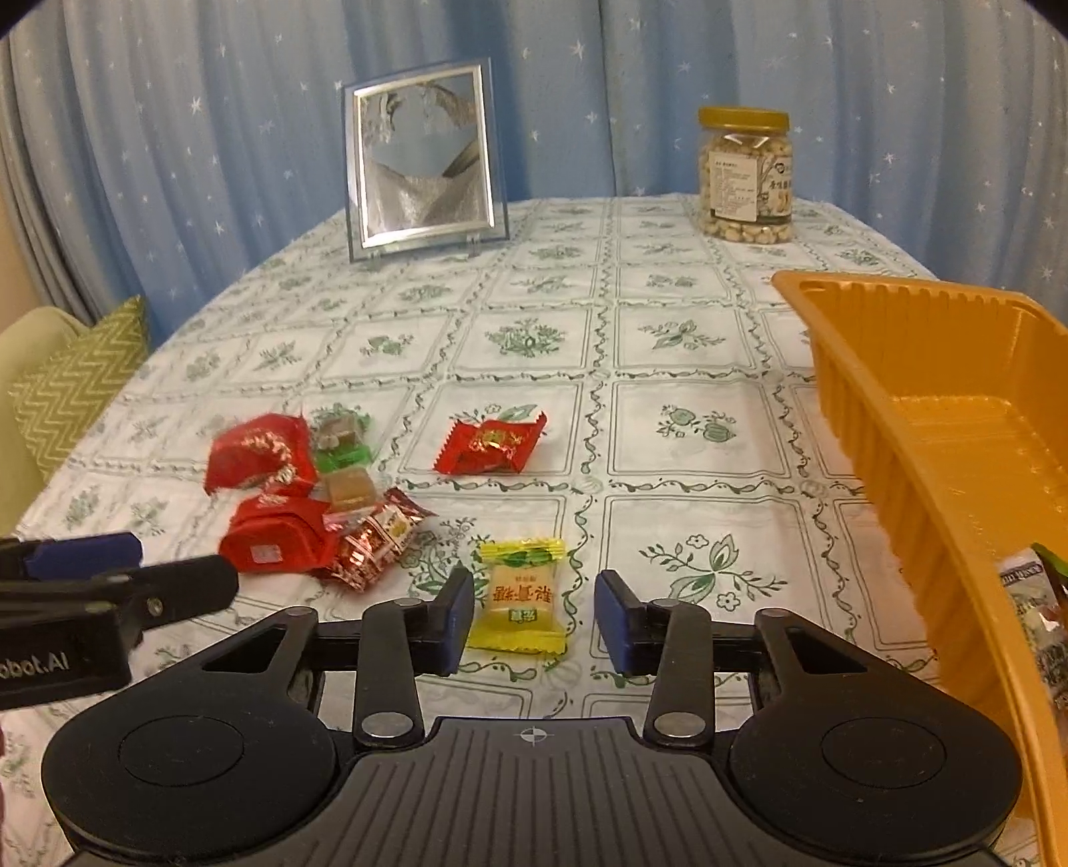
the orange tray at pixel (943, 383) or the yellow lid at pixel (735, 119) nearer camera:
the orange tray
the red packet at pixel (494, 447) depth value:
22cm
